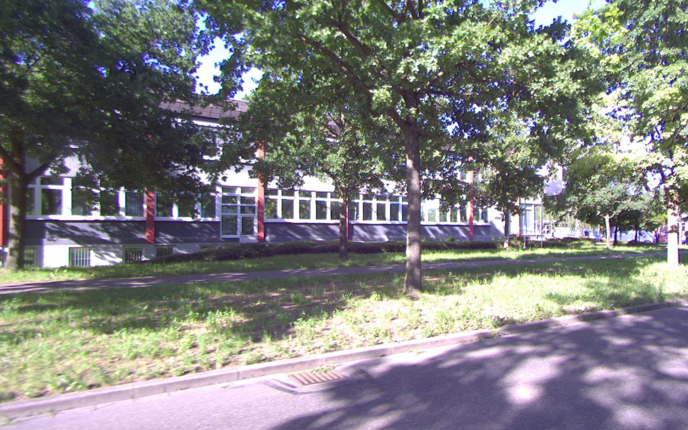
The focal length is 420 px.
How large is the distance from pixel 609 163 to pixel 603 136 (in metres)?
0.95

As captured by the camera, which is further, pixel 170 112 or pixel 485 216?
pixel 485 216

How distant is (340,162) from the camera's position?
64.5 ft

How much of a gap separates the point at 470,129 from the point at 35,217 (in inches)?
782

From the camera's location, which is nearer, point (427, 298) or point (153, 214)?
point (427, 298)

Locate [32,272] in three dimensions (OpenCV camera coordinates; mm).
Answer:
(-8540, 1534, 11977)

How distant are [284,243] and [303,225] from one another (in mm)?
5256

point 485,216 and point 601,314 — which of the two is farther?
point 485,216

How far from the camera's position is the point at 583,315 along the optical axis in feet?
24.8

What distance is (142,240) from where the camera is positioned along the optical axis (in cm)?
2260

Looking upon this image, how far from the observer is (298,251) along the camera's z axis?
2041cm

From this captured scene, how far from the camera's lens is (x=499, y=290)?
28.3ft

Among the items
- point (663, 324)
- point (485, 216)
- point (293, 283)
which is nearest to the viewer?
point (663, 324)

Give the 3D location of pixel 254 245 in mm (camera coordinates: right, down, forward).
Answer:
(-4364, 1425, 20822)

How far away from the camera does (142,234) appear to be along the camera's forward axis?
74.0 feet

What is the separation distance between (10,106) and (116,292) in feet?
16.0

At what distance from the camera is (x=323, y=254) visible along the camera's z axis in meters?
19.0

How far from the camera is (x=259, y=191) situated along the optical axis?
25784 mm

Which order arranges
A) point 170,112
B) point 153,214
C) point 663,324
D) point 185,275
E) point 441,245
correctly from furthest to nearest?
point 441,245
point 153,214
point 170,112
point 185,275
point 663,324

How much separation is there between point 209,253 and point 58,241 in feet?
24.8

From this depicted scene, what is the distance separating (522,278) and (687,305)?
363 cm

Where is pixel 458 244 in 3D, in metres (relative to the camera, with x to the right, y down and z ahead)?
(7.35, 1.79, 26.99)

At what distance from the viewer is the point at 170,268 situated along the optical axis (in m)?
13.6
